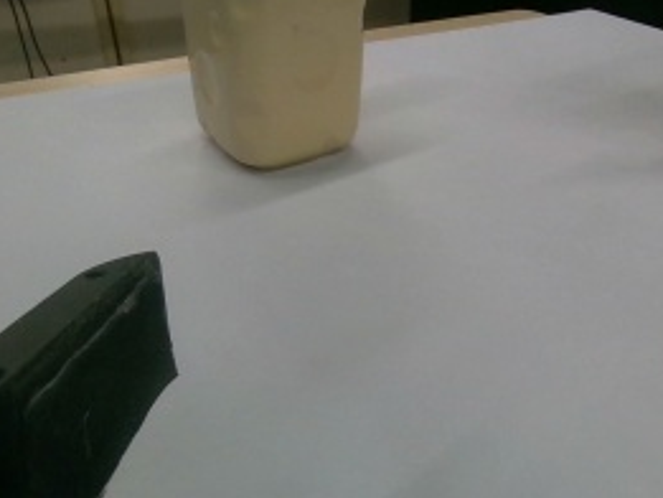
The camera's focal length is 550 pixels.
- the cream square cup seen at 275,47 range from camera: 27 cm
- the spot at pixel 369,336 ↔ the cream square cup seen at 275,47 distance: 15 cm
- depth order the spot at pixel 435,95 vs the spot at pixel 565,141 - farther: the spot at pixel 435,95
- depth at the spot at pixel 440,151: 35 cm
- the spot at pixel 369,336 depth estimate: 22 cm
